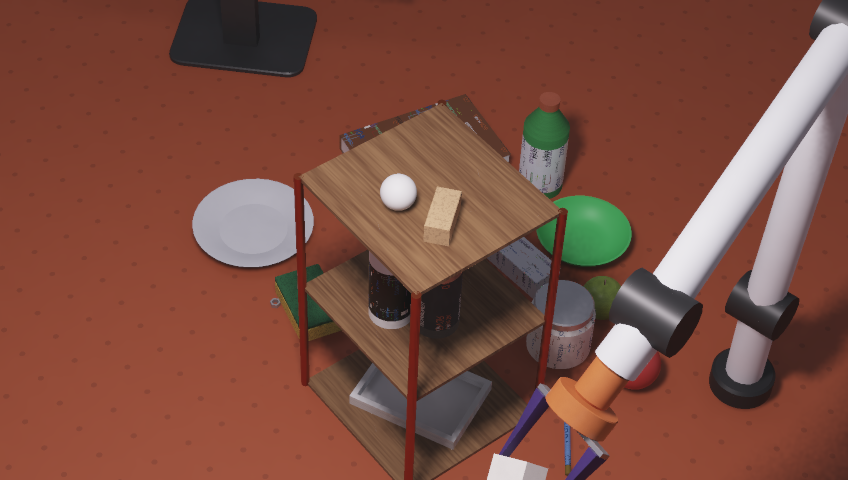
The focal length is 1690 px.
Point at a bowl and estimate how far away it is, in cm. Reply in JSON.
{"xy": [589, 232], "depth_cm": 249.2}
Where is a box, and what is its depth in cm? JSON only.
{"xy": [442, 216], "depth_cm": 192.3}
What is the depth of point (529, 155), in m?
2.482
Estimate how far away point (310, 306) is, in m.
2.342
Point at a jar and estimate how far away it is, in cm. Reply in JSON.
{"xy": [566, 325], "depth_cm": 225.3}
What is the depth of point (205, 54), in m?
2.720
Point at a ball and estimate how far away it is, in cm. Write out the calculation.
Position in the image: (398, 192)
Edge pixels: (380, 192), (416, 192)
Apparent size = 416 − 380 = 36 px
True size ≈ 4.1 cm
Distance = focal length × true size ÷ apparent size = 1690 × 4.1 ÷ 36 = 192.5 cm
